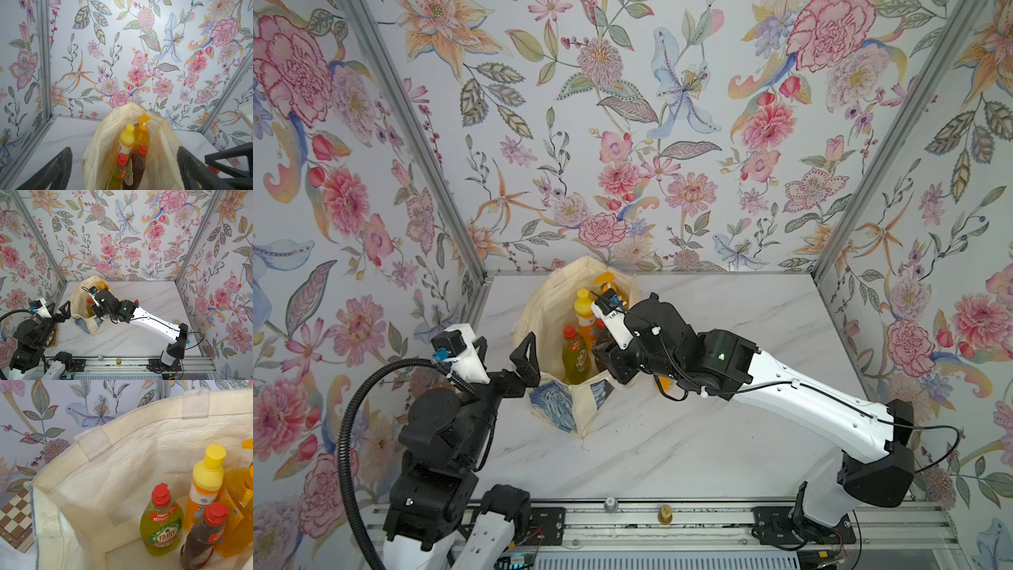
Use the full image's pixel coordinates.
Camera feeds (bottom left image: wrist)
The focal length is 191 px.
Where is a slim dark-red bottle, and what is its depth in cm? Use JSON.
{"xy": [202, 538], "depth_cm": 29.2}
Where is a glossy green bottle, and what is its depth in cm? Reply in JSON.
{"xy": [161, 526], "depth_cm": 33.0}
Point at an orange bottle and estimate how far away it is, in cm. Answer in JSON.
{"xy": [206, 485], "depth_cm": 28.9}
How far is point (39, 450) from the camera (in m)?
0.551
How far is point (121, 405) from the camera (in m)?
0.656
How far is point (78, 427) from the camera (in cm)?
59.6
